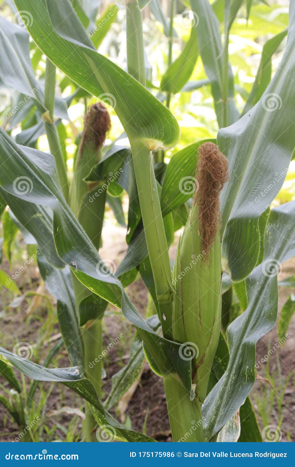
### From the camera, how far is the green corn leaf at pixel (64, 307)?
36.9 inches.

